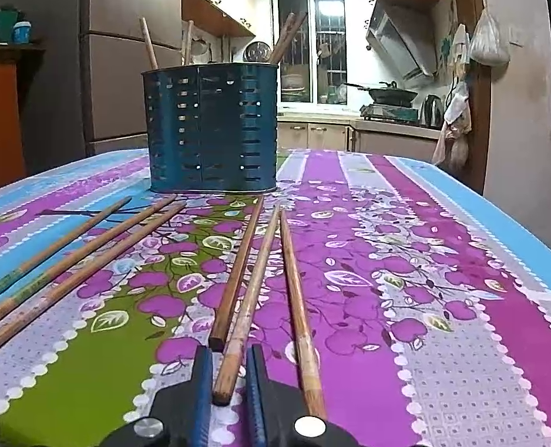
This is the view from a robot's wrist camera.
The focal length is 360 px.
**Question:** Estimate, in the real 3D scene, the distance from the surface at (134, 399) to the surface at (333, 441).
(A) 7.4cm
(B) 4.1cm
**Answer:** A

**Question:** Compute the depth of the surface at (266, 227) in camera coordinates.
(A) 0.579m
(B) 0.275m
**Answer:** B

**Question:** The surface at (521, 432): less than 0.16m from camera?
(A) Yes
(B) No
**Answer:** A

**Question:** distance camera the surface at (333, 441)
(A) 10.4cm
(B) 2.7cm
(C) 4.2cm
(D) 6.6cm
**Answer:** D

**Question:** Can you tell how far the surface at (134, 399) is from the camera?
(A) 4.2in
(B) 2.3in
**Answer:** A

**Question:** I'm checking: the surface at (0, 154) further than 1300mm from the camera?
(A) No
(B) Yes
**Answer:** A

